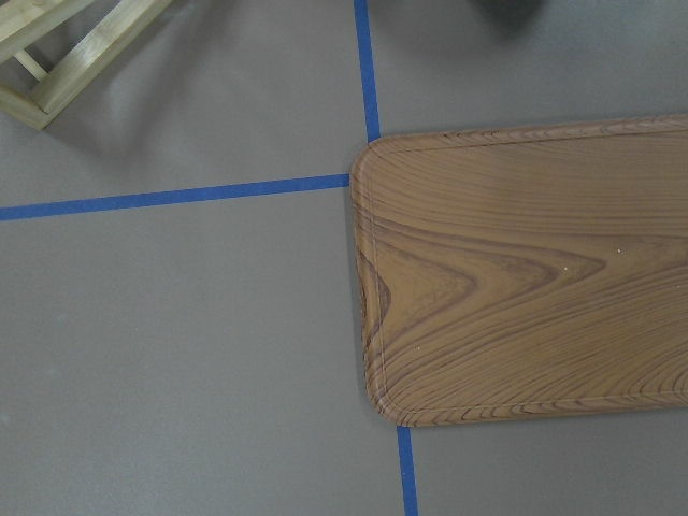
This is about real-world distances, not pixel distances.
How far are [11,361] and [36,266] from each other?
0.250 feet

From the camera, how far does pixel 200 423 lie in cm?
38.1

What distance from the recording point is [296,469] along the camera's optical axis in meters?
0.379

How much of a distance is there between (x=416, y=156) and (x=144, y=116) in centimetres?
21.3

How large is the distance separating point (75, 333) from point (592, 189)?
1.335ft

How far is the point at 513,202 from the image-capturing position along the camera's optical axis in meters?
0.373

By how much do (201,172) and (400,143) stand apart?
15.4 centimetres

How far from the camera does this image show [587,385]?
369 mm

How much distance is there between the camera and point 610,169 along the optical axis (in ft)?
1.222

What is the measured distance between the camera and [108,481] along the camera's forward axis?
0.381m

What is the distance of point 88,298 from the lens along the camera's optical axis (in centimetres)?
38.5

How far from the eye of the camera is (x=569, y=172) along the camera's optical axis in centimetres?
37.3

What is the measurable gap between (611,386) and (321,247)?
0.238 metres

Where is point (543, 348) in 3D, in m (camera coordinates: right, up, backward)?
(0.147, -0.065, -0.370)

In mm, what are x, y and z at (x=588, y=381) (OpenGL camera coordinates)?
(180, -89, -369)

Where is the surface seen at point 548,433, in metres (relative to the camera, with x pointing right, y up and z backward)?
(0.154, -0.130, -0.376)

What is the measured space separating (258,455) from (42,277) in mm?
216

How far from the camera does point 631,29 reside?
0.384 meters
